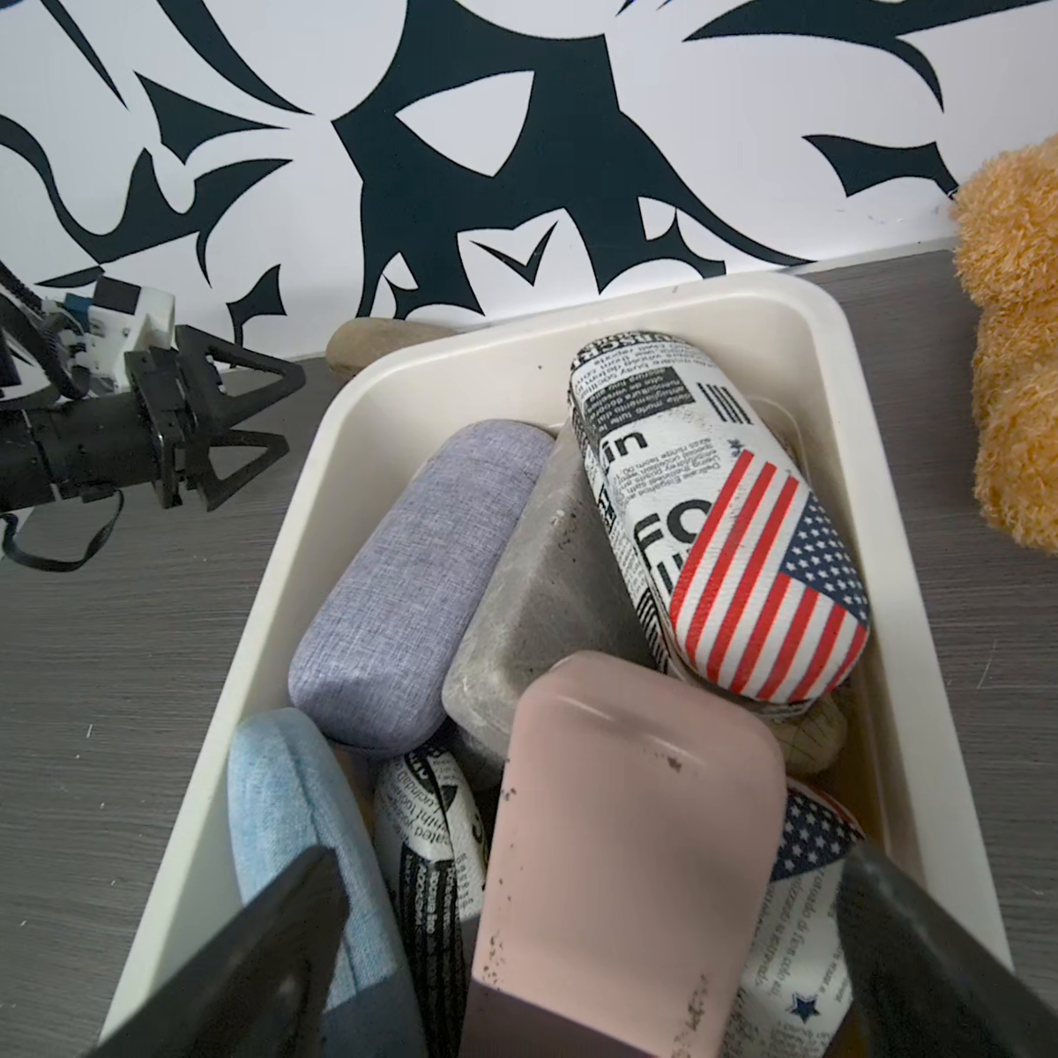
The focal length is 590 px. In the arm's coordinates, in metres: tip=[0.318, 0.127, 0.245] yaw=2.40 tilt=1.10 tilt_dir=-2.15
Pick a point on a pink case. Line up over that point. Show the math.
Pink case: pixel (636, 761)
Spot straight below the gripper: (672, 904)
Gap right in the image ≈ -0.005 m
Gap up in the image ≈ 0.026 m
Image right, in the arm's axes = (cos(yaw), sin(yaw)) = (cos(2.40), sin(2.40)) = (-0.737, 0.675)
Image up, in the arm's axes = (-sin(yaw), cos(yaw)) = (-0.675, -0.737)
Move = gap right × image right + gap up × image up = -0.005 × (-0.737, 0.675) + 0.026 × (-0.675, -0.737) = (-0.014, -0.023) m
Target = tip + move = (0.318, 0.127) + (-0.014, -0.023) = (0.304, 0.104) m
Length of the move = √((-0.014)² + (-0.023)²) = 0.027 m
Lined up before the move (within 0.02 m)? 0.027 ≥ 0.02, so no
